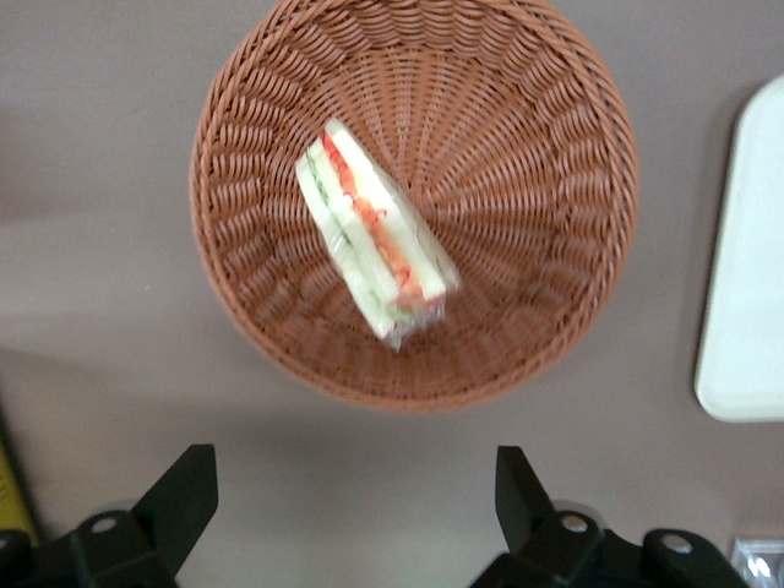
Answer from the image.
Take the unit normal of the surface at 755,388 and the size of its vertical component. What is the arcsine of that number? 89°.
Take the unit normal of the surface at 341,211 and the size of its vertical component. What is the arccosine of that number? 42°.
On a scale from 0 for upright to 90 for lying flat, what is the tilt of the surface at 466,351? 38°.
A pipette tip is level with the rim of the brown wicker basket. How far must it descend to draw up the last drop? 43 millimeters.
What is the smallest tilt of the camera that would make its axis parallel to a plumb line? 19°.
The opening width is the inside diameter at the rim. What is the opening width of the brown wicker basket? 276 millimeters.
